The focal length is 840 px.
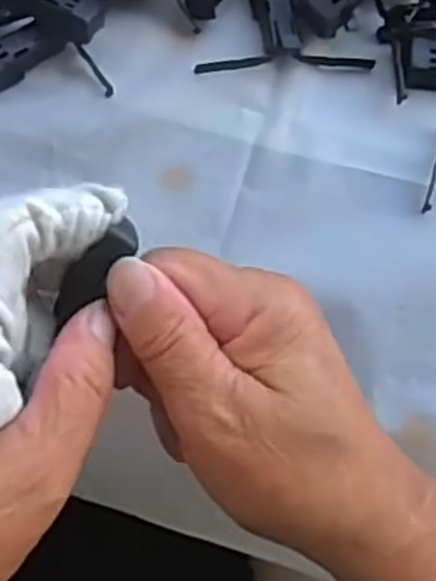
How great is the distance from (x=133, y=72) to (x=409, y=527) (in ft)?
0.728

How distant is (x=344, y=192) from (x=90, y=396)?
163 millimetres

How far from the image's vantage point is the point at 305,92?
1.238 ft

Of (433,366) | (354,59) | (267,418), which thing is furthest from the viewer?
(354,59)

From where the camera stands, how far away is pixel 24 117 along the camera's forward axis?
1.176ft

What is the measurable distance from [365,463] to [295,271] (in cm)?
10.9

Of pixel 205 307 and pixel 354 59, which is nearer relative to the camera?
pixel 205 307

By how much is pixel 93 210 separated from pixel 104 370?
0.153ft

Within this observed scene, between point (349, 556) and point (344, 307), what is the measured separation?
106mm

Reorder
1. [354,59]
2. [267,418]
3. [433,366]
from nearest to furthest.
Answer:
1. [267,418]
2. [433,366]
3. [354,59]

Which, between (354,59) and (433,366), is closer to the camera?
(433,366)

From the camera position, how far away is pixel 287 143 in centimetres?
36.7

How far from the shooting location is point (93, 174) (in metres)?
0.355

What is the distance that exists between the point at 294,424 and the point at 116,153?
0.162 meters

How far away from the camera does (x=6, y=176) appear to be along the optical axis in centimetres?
34.7

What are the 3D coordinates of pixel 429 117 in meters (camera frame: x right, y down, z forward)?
(0.096, -0.078, 0.372)

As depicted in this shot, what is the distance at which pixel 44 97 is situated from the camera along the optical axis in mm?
364

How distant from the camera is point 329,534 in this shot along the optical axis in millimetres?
257

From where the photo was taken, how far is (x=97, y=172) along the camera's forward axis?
0.356m

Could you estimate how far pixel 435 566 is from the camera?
0.262 meters

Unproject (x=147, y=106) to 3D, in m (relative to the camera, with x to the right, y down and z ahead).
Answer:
(-0.032, -0.082, 0.368)

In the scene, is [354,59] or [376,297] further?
[354,59]

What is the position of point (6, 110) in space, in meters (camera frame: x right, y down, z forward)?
(-0.093, -0.078, 0.359)
